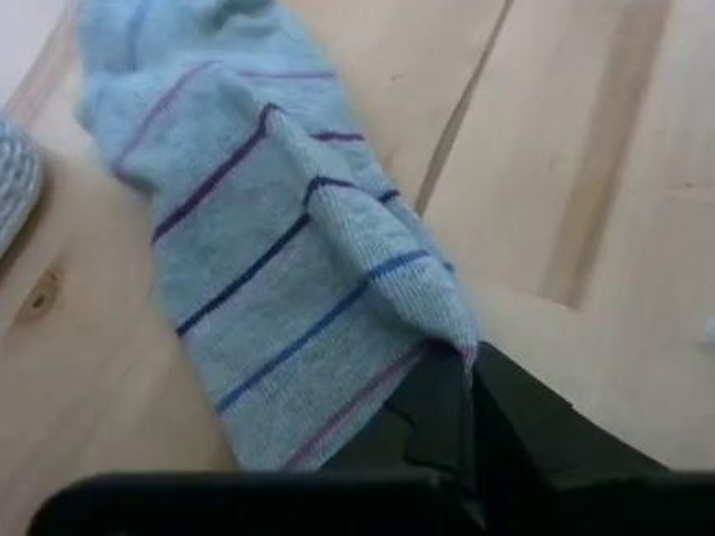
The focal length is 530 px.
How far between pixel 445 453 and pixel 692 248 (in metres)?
0.109

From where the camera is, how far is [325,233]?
12.9cm

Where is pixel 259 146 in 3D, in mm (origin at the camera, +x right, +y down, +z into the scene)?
(-24, -31, 138)

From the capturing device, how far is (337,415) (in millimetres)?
123

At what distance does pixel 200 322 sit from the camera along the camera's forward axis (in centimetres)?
14.0

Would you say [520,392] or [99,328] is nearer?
[520,392]

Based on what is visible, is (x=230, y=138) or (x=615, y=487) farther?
(x=230, y=138)

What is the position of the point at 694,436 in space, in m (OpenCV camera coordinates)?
(0.081, 0.040, 0.118)

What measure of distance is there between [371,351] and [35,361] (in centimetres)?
9.4

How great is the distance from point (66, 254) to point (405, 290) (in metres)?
0.105

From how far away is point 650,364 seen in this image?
0.411 feet

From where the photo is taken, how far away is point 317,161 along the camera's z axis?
5.17 inches

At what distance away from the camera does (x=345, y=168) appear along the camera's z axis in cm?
14.0

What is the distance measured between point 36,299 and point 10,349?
0.049 ft

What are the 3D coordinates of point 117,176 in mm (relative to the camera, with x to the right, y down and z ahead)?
(-65, -25, 151)

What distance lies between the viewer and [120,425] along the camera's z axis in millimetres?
143

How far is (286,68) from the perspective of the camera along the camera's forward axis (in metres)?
0.154

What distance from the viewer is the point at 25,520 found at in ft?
0.463

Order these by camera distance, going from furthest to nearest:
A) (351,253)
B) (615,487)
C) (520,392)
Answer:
(351,253) → (520,392) → (615,487)

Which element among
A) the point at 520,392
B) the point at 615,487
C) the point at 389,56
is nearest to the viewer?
the point at 615,487

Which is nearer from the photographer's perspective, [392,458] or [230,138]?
[392,458]

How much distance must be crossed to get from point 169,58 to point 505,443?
0.459 feet

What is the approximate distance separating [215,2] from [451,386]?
132mm
